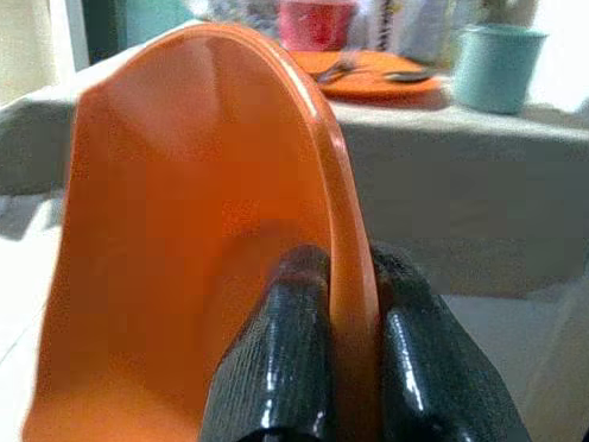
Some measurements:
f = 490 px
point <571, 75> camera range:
52.7 centimeters.
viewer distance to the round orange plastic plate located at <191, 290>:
19.6 centimeters.
